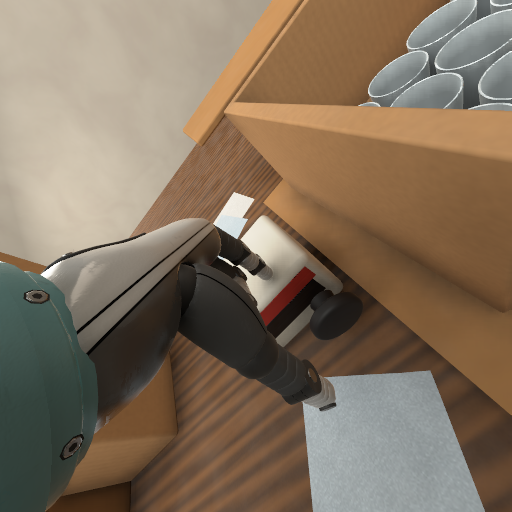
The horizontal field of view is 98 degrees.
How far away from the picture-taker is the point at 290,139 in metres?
0.180

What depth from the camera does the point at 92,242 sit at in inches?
76.48

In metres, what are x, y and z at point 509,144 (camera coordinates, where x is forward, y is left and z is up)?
(0.063, -0.072, 0.032)

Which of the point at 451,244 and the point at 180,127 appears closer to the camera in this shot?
the point at 451,244

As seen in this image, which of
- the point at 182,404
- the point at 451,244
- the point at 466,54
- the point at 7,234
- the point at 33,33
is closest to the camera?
the point at 451,244

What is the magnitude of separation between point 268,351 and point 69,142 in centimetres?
211.3

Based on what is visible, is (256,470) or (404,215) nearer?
(404,215)

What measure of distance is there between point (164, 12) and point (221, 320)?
6.894 feet

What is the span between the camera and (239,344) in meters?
0.088

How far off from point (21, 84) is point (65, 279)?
211.6 cm

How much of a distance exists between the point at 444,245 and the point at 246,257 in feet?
0.427

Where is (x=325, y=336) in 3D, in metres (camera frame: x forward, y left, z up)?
(0.198, -0.062, -0.072)

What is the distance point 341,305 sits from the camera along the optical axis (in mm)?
180

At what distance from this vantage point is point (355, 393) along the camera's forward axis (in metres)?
0.203

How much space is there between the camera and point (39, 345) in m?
0.041

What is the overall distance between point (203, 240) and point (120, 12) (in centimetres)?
203.9

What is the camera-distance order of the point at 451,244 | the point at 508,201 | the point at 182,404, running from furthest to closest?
the point at 182,404
the point at 451,244
the point at 508,201

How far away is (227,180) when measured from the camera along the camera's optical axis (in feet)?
1.957

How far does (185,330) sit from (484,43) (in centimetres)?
32.9

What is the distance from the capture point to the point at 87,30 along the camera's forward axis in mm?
1309

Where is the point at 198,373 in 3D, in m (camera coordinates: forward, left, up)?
(0.354, 0.092, -0.188)

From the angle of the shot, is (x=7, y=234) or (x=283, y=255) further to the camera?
(x=7, y=234)

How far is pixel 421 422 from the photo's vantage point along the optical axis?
168 mm
